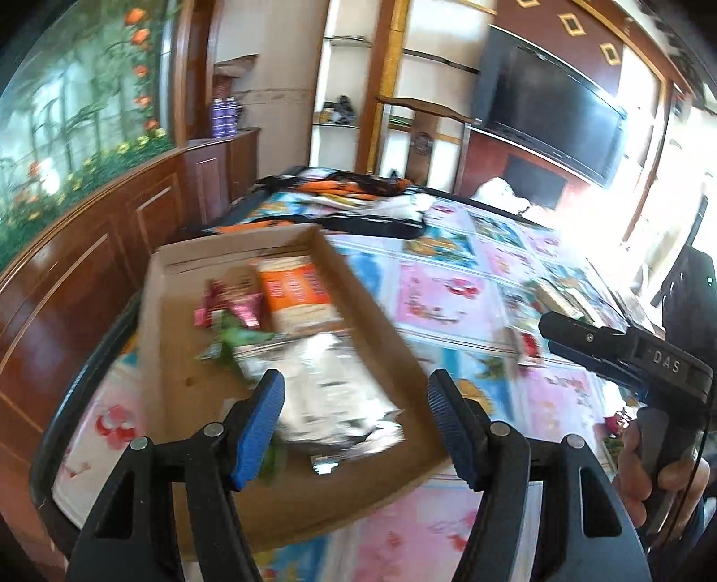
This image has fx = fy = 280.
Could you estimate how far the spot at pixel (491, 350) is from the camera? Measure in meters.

That's 0.276 meters.

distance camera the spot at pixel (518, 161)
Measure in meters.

The depth is 1.356 meters.

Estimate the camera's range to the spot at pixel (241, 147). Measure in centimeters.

It's roughly 125.7 centimeters from the lens.

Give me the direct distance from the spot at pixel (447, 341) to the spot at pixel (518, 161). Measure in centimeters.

Just about 169.2 centimeters.

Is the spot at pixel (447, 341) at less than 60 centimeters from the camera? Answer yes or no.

yes

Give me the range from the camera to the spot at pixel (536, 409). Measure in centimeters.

About 22.1 centimeters from the camera.

